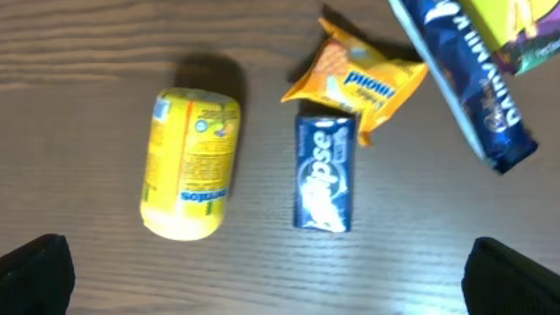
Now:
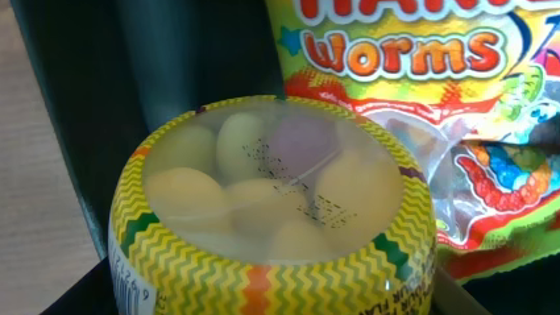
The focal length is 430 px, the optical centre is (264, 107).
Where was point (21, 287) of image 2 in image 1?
[556, 214]
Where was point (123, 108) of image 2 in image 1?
out of view
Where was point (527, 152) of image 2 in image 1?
out of view
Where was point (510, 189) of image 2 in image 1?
out of view
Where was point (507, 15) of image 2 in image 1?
out of view
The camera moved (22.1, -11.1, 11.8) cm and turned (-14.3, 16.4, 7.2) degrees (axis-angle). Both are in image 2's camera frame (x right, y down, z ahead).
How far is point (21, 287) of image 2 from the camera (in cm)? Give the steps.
In image 1: (556, 214)
Lens distortion: small
Without the rotation = (556, 214) rotated by (14.3, -16.4, -7.2) degrees = (401, 73)
Disparity in x = 401 - 21 = 380 px
Pixels from centre = 401 - 264 = 137 px
Depth = (focal length * move right - pixels from centre * move ahead) / disparity = (430 * 22.1 - 137 * 11.8) / 380 = (9503 - 1616.6) / 380 = 7886.4 / 380 = 20.8 cm
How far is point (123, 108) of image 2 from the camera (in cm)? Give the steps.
In image 1: out of view, so can't triangulate
Depth by eye ≈ 14.5 cm
